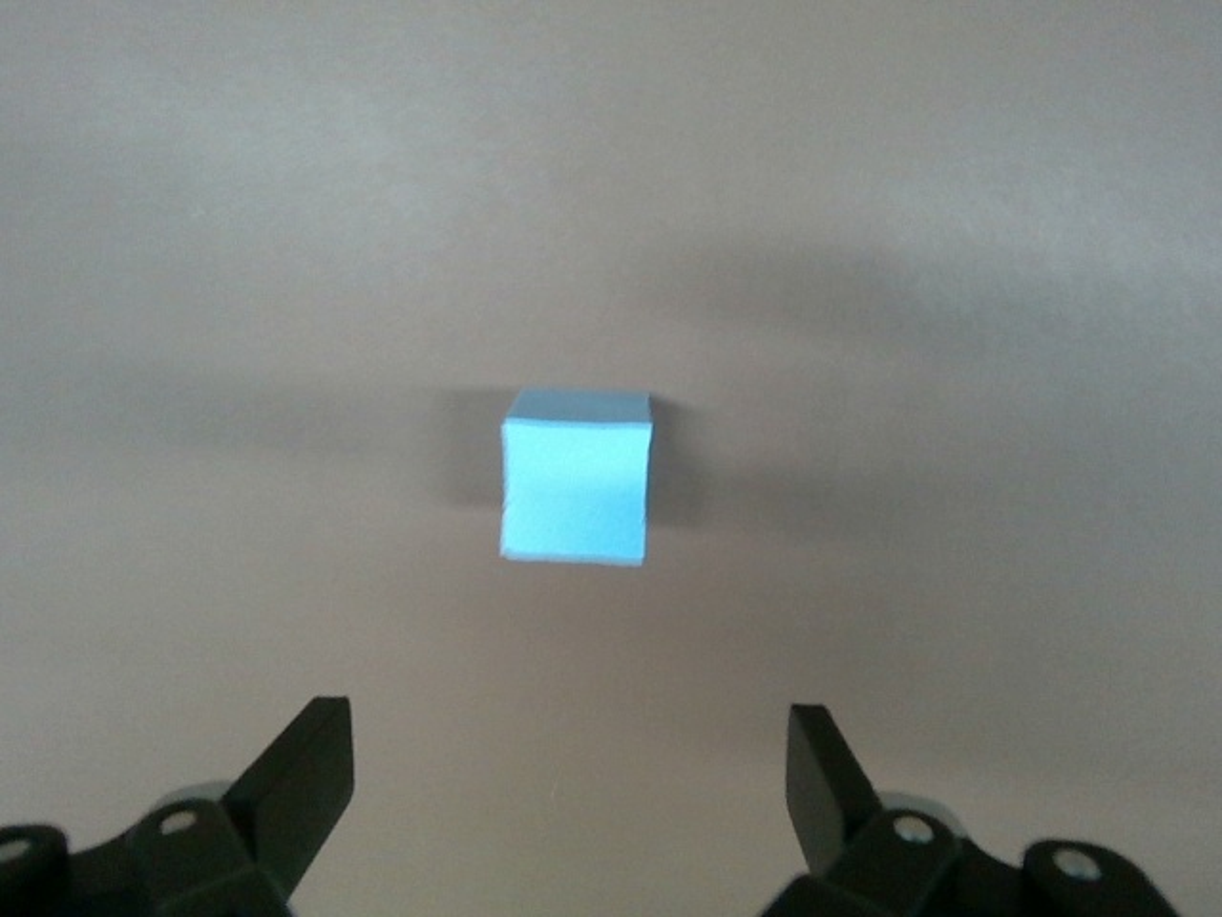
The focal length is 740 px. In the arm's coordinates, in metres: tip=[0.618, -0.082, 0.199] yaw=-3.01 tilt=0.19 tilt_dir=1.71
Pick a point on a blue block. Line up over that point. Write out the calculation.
Blue block: at (575, 478)
Where the gripper would land: (590, 524)
Error right in the image ≈ -0.005 m
Error up in the image ≈ 0.020 m
Image right, in the arm's axes = (cos(yaw), sin(yaw)) = (cos(-3.01), sin(-3.01)) = (-0.991, -0.131)
Image up, in the arm's axes = (-sin(yaw), cos(yaw)) = (0.131, -0.991)
Move = error right × image right + error up × image up = -0.005 × (-0.991, -0.131) + 0.020 × (0.131, -0.991) = (0.008, -0.019) m
Target = tip + move = (0.618, -0.082) + (0.008, -0.019) = (0.626, -0.101) m
Length of the move = √(0.008² + (-0.019)²) = 0.021 m
Lined up before the move (within 0.02 m)? 0.021 ≥ 0.02, so no
